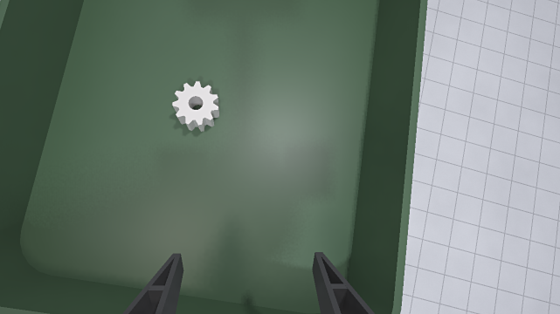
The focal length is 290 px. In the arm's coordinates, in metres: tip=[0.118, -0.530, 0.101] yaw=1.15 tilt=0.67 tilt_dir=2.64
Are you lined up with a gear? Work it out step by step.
Gear: at (193, 100)
Where the gripper would land if it went straight down: (240, 237)
Gap right in the image ~ -0.036 m
Gap up in the image ~ 0.105 m
Image right, in the arm's axes = (cos(yaw), sin(yaw)) = (cos(1.15), sin(1.15)) = (0.408, 0.913)
Image up, in the arm's axes = (-sin(yaw), cos(yaw)) = (-0.913, 0.408)
Move = gap right * image right + gap up * image up = -0.036 * (0.408, 0.913) + 0.105 * (-0.913, 0.408) = (-0.111, 0.010) m
New position = tip + move = (0.118, -0.530) + (-0.111, 0.010) = (0.007, -0.520) m
Distance to move = sqrt((-0.111)**2 + 0.010**2) = 0.111 m
Lined up (within 0.02 m)? 0.111 >= 0.02, so no
